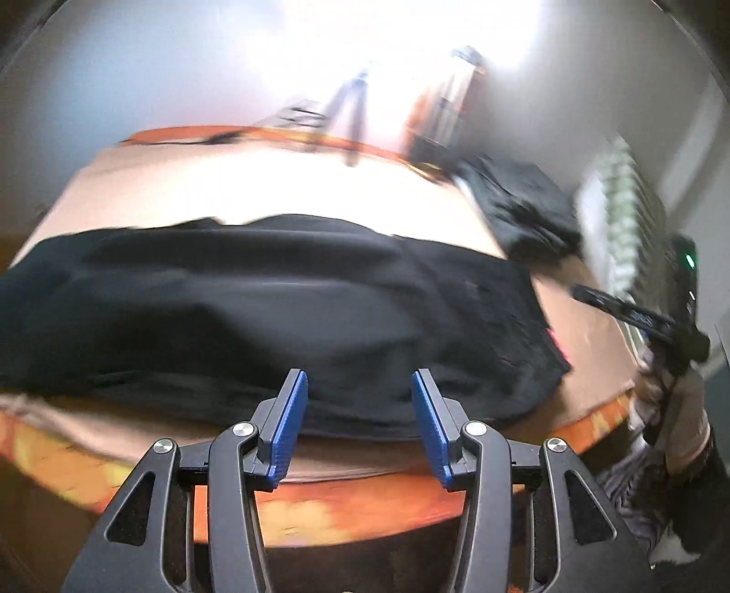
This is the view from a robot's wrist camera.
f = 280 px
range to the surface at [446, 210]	44 centimetres
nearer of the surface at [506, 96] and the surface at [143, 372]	The surface at [143, 372]
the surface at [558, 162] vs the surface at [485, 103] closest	The surface at [485, 103]
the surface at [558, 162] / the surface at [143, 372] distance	86 centimetres
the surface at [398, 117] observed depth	47 centimetres
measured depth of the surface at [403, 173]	48 centimetres
